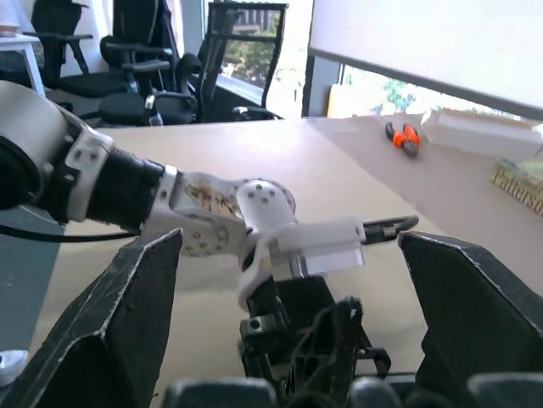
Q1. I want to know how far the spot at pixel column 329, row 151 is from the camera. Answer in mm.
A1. Approx. 550 millimeters

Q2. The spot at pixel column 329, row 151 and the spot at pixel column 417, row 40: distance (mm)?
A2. Approx. 682 millimeters

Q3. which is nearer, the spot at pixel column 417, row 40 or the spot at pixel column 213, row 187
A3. The spot at pixel column 213, row 187

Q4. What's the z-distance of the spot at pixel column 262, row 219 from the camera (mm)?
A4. Approx. 239 millimeters

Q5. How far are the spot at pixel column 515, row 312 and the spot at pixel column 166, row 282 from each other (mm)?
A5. Approx. 79 millimeters

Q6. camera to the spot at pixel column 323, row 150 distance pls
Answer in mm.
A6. Approx. 556 millimeters

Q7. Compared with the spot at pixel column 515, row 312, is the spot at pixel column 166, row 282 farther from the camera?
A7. Yes

